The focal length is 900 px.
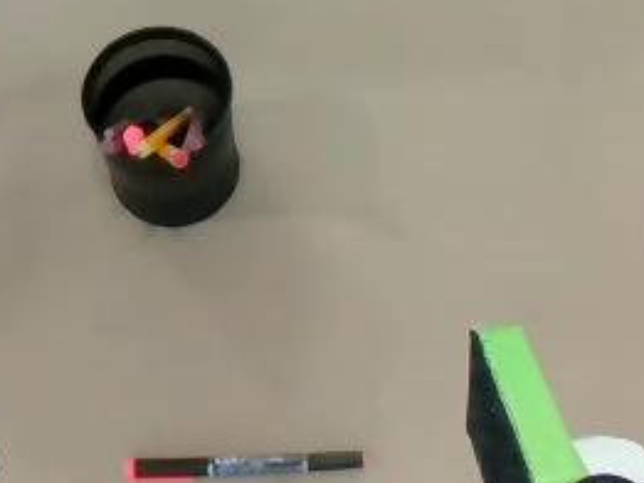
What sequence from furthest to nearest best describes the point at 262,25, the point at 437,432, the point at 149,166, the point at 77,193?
the point at 262,25 > the point at 77,193 > the point at 437,432 > the point at 149,166

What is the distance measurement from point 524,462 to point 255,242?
432 mm

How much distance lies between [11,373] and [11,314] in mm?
37

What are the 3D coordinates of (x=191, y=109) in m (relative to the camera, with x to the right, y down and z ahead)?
(-0.075, -0.075, 0.505)

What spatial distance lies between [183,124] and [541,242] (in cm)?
23.8

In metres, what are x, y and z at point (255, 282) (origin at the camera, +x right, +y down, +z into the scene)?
(-0.040, 0.025, 0.538)

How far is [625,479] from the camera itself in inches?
4.39

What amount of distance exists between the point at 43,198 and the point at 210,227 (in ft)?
0.361

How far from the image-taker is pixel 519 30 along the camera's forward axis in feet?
1.984

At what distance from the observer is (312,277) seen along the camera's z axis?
54.0 centimetres

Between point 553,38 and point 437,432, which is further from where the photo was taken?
point 553,38

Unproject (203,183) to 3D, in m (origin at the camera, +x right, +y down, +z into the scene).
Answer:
(-0.067, -0.033, 0.506)

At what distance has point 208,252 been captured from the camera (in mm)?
543

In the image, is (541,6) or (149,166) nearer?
(149,166)

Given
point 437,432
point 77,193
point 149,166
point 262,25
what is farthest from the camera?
point 262,25

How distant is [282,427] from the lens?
0.509m

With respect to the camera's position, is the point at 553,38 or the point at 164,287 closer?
the point at 164,287

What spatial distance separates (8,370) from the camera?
511 mm

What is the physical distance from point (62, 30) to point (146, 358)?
0.241m

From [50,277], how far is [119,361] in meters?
0.069

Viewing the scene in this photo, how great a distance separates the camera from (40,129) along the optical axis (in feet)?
1.853

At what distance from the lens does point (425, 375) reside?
20.59 inches

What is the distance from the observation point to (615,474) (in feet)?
0.370
